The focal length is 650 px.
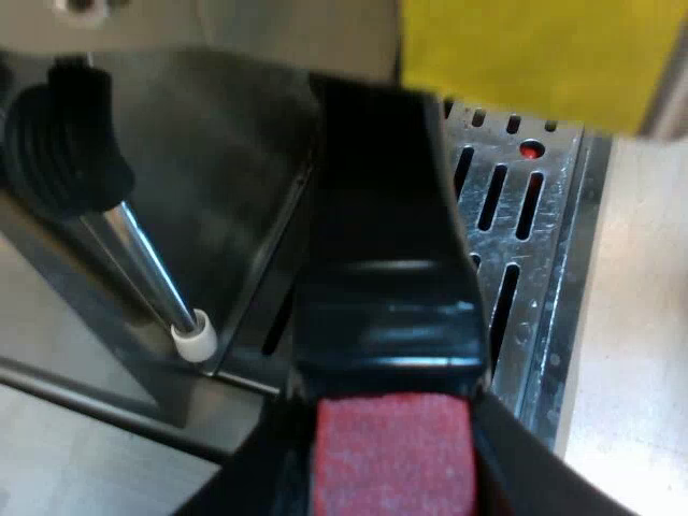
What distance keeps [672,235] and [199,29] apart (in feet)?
1.025

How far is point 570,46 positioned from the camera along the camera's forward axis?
6.0 cm

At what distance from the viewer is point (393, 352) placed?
85 mm

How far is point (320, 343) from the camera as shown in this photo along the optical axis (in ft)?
0.280

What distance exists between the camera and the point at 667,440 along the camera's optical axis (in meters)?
0.277

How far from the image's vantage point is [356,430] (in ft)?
0.273

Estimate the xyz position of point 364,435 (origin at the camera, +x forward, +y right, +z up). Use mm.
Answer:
(83, 2, -21)

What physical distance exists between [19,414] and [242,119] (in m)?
0.136

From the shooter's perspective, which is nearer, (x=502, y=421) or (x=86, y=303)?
(x=502, y=421)

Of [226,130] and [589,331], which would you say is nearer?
[226,130]

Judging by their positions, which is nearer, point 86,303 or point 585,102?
point 585,102

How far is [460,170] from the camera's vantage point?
293 mm

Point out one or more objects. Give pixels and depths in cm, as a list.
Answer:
- holder [376,215]: 9.7 cm
- slotted drip tray [516,227]: 27.2 cm

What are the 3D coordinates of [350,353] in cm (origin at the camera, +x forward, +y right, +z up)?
(8.5, 0.0, -1.0)

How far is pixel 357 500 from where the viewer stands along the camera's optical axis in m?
0.080

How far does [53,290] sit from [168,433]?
0.091 metres

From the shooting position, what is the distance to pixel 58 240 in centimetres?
15.2

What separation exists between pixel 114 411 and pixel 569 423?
0.553 feet
